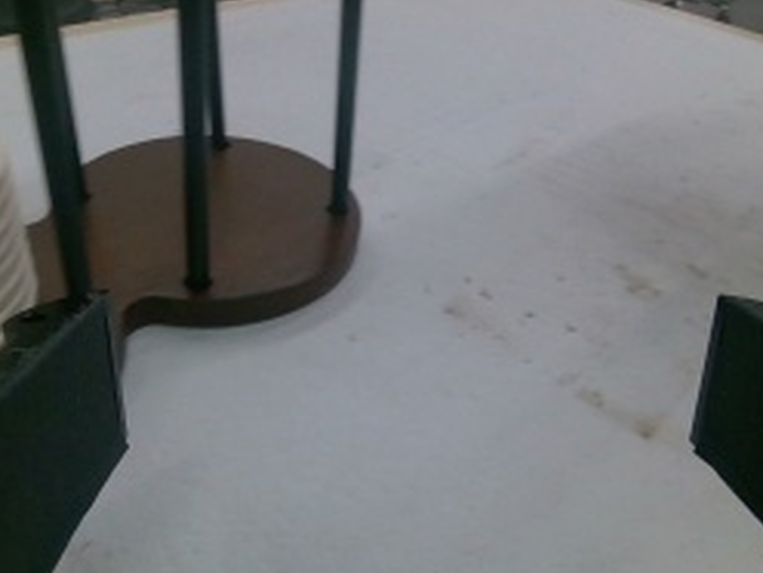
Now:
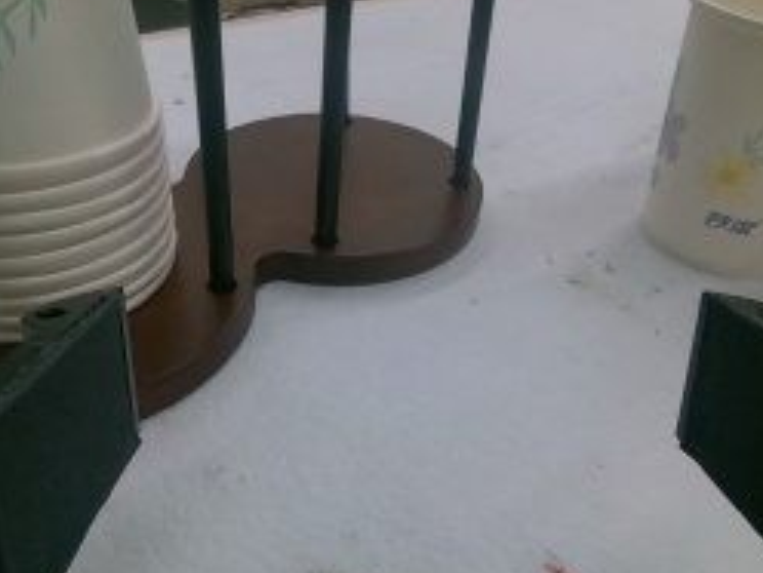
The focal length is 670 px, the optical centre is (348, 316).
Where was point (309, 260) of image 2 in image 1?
[181, 304]
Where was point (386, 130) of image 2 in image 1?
[262, 153]
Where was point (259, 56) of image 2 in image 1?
[136, 66]
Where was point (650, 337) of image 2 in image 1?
[521, 366]
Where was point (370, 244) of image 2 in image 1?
[247, 283]
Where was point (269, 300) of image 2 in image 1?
[139, 348]
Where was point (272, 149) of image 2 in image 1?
[145, 177]
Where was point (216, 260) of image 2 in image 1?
hidden
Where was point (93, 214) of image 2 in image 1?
out of view
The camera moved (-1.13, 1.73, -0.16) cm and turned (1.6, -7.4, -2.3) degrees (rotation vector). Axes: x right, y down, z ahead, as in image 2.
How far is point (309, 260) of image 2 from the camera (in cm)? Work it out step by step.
Match in image 1: (181, 304)
Lens distortion: small
Corrected for the turn = (181, 304) rotated by (-1.6, 7.4, 2.3) degrees = (271, 318)
Parallax in y = 318 - 260 = 58 px
Pixels from centre = 318 - 316 = 2 px
Depth = (focal length * move down - pixels from centre * move ahead) / parallax = (670 * 1.73 - 2 * (-0.16)) / 58 = (1159.1 - (-0.32)) / 58 = 1159.42 / 58 = 20.0 cm
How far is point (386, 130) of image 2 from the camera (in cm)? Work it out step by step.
Match in image 1: (262, 153)
Lens distortion: small
Corrected for the turn = (262, 153) rotated by (-1.6, 7.4, 2.3) degrees = (355, 172)
Parallax in y = 172 - 130 = 42 px
Pixels from centre = 172 - 316 = -144 px
Depth = (focal length * move down - pixels from centre * move ahead) / parallax = (670 * 1.73 - (-144) * (-0.16)) / 42 = (1159.1 - 23.04) / 42 = 1136.06 / 42 = 27.0 cm
